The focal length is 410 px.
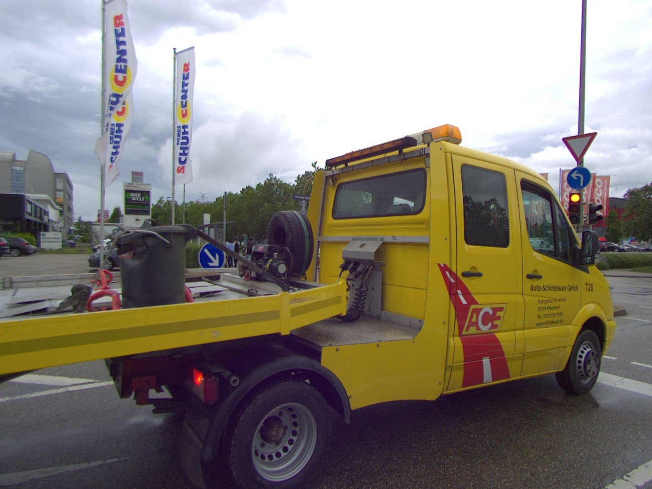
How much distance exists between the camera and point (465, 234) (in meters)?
3.38

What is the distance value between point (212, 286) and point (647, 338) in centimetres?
782

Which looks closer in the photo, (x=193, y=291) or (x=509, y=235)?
(x=193, y=291)

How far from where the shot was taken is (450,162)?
331cm

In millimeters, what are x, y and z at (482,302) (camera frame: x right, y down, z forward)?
(1279, 462, 3410)

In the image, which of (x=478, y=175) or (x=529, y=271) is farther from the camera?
(x=529, y=271)

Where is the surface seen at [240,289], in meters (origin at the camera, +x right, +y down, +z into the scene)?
(-0.59, 0.30, 2.82)

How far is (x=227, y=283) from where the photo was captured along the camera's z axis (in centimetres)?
322

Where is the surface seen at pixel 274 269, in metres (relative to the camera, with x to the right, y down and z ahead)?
(-0.46, 0.21, 3.60)

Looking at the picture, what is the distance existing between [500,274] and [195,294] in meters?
2.52

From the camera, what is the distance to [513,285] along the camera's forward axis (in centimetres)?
365

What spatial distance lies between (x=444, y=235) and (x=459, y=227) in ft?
0.55

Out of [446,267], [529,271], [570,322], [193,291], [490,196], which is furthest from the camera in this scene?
[570,322]

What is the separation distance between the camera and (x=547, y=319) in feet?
13.2

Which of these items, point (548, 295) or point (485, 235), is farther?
point (548, 295)

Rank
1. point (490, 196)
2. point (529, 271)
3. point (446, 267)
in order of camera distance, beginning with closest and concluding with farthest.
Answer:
point (446, 267), point (490, 196), point (529, 271)

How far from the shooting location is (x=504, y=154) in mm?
3756

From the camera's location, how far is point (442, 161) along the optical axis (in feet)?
10.7

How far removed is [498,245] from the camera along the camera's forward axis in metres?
3.60

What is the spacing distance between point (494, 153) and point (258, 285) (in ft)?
7.82

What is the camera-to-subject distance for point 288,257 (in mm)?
3356

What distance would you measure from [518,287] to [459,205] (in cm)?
103

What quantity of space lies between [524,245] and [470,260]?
0.78 m
